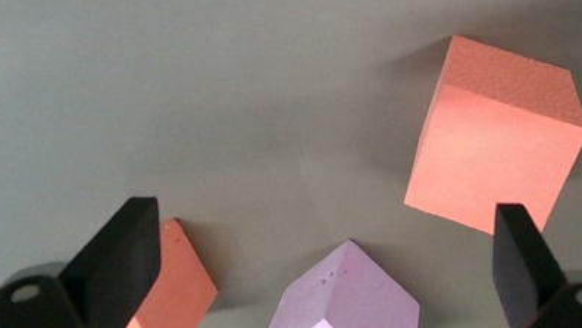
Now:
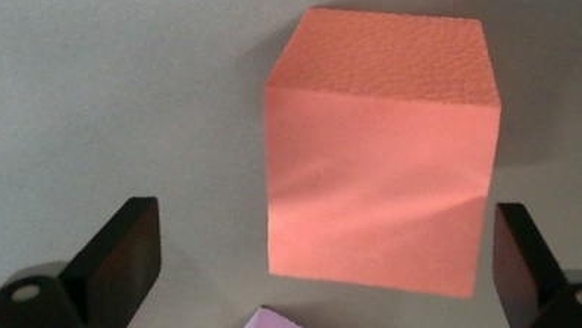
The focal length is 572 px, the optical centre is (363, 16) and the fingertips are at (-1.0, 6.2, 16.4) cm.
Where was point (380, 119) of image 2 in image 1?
[510, 120]
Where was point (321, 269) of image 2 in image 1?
[440, 209]
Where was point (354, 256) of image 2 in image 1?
[465, 205]
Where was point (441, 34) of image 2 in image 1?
[546, 75]
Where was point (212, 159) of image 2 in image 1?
[349, 124]
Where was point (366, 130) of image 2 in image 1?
[499, 125]
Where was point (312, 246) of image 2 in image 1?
[439, 191]
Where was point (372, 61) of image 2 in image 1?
[504, 82]
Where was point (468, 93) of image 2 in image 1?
[567, 116]
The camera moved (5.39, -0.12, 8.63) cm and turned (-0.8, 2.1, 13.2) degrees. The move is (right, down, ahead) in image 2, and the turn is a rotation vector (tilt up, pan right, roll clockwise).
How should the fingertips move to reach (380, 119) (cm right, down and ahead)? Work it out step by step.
In image 1: (510, 120)
Lens distortion: small
With the camera's turn undone = (510, 120) rotated by (0.8, -2.1, -13.2) degrees = (506, 77)
Shift in x = 506 − 380 = 126 px
Pixels from centre = 506 − 363 = 143 px
Depth = (focal length × move right − pixels from centre × move ahead) / shift = (572 × 5.39 − 143 × 8.63) / 126 = (3083.08 − 1234.09) / 126 = 1848.99 / 126 = 14.7 cm
Right of the camera = (x − centre x) × depth / focal length = (380 − 363) × 14.7 / 572 = 0.4 cm
Down from the camera = (y − centre y) × depth / focal length = (119 − 16) × 14.7 / 572 = 2.6 cm
Offset = (right, down, depth) − fingertips = (0.4, 2.6, 14.7) − (-1.0, 6.2, 16.4) = (1.4, -3.6, -1.7) cm
Between the fingers? no
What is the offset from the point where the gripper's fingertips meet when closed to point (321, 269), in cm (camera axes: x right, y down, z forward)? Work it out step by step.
In image 1: (440, 209)
Lens distortion: small
With the camera's turn undone = (440, 209) rotated by (0.8, -2.1, -13.2) degrees = (459, 179)
Shift in x = 459 − 321 = 138 px
Pixels from centre = 459 − 363 = 96 px
Depth = (focal length × move right − pixels from centre × move ahead) / shift = (572 × 5.39 − 96 × 8.63) / 138 = (3083.08 − 828.48) / 138 = 2254.6 / 138 = 16.3 cm
Right of the camera = (x − centre x) × depth / focal length = (321 − 363) × 16.3 / 572 = -1.2 cm
Down from the camera = (y − centre y) × depth / focal length = (269 − 16) × 16.3 / 572 = 7.2 cm
Offset = (right, down, depth) − fingertips = (-1.2, 7.2, 16.3) − (-1.0, 6.2, 16.4) = (-0.2, 1.0, -0.1) cm
Between the fingers? maybe
